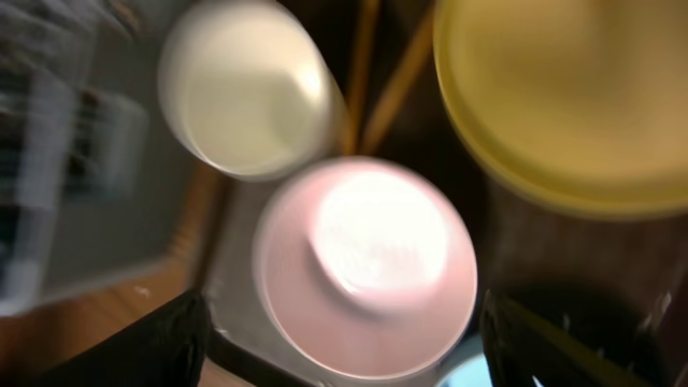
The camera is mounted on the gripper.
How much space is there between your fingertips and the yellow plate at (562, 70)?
Around 7.6 in to the yellow plate at (562, 70).
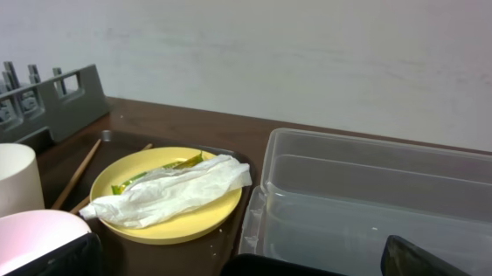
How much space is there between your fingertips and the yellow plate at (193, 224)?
Around 9.5 in to the yellow plate at (193, 224).
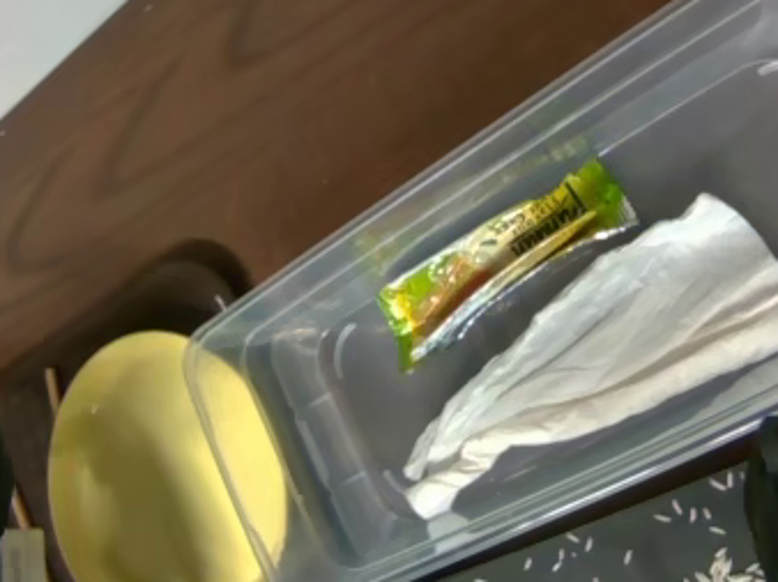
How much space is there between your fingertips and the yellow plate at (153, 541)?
Around 17.2 in to the yellow plate at (153, 541).
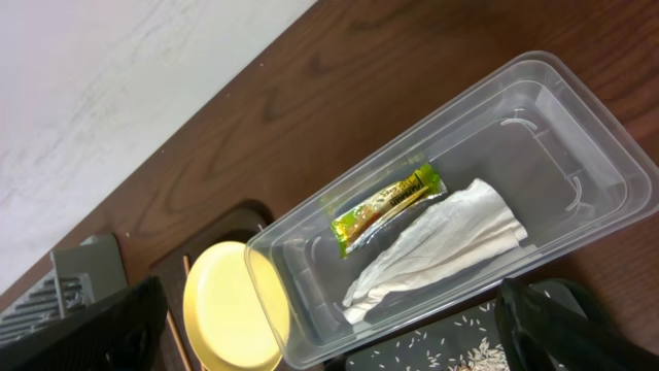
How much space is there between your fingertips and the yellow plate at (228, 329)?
Around 17.2 in to the yellow plate at (228, 329).
